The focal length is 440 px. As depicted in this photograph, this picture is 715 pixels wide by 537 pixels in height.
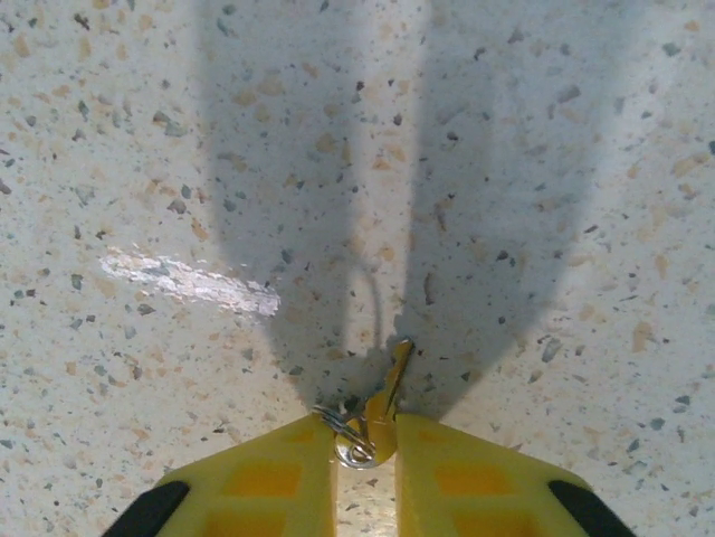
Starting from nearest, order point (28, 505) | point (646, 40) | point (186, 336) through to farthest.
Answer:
point (646, 40)
point (186, 336)
point (28, 505)

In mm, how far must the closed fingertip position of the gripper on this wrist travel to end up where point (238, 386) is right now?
29

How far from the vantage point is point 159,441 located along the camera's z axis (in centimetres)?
10.2

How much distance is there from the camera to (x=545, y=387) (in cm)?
8.8

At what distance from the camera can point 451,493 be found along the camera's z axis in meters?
0.063

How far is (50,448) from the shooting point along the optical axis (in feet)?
0.346

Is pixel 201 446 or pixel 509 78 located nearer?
pixel 509 78

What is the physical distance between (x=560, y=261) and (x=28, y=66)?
103 mm

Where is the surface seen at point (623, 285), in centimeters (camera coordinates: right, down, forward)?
(4.9, 0.2, 8.0)

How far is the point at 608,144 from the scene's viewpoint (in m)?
0.073

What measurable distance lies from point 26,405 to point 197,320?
0.051 meters

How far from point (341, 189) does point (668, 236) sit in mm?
59

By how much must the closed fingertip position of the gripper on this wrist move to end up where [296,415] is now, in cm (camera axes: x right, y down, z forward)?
(-1.5, -0.3, 0.2)

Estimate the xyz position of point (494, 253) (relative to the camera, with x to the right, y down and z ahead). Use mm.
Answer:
(25, -4, 80)

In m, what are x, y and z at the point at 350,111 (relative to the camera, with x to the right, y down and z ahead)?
(-0.002, -0.028, 0.075)

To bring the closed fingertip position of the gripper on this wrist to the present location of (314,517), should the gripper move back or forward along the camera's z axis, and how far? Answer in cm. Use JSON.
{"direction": "back", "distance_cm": 3.5}

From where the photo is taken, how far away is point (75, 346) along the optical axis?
96mm

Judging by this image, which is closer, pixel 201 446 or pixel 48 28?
pixel 48 28

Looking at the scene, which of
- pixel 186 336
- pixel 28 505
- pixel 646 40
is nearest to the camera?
pixel 646 40

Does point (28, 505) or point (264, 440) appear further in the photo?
point (28, 505)

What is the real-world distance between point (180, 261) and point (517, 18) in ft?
0.243

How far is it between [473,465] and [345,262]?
42 millimetres

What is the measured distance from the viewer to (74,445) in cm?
10.5

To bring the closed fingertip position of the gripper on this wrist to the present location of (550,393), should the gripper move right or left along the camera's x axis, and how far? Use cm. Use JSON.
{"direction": "right", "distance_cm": 3.7}

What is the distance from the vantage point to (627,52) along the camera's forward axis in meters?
0.069

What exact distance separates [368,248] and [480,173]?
0.024 meters

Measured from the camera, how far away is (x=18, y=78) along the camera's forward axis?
0.079m
